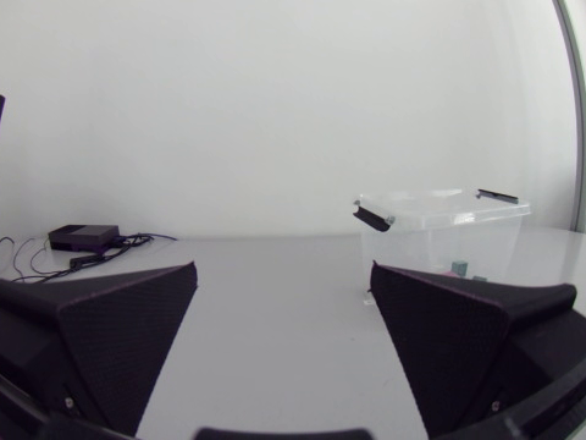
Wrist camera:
<question>How far apart are pixel (53, 180) and pixel (300, 271) in real space, point to point, in centimetres? Reply in plain English.</question>
<answer>As the crow flies, pixel (53, 180) to pixel (300, 271) is 93.9 centimeters.</answer>
<question>Kindly provide the distance between pixel (243, 23) and pixel (495, 205). Use centimetres. Reply in plain English.</question>
<answer>As the crow flies, pixel (243, 23) to pixel (495, 205) is 79.2 centimeters.</answer>
<question>depth check: pixel (495, 205) vs pixel (444, 125), which is farther
Reply in plain English.</question>
<answer>Seen from the camera, of pixel (495, 205) and pixel (444, 125) the further one is pixel (444, 125).</answer>
<question>How far off is pixel (300, 271) from whoever took this picture, in centimetres? Reply in plain English.</question>
<answer>Pixel (300, 271) has a depth from the camera of 58.0 centimeters.</answer>
<question>How distant is pixel (225, 219) from pixel (53, 247), in centimetres? Reply in plain English.</question>
<answer>The Euclidean distance from pixel (53, 247) to pixel (225, 219) measures 59.5 centimeters.</answer>
<question>What's the depth of pixel (243, 23) in this frame, in centimetres? Reply in plain English.</question>
<answer>In camera coordinates, pixel (243, 23) has a depth of 65.0 centimeters.</answer>
<question>is pixel (53, 247) further away than 150 centimeters from cam</question>
<answer>Nope.</answer>
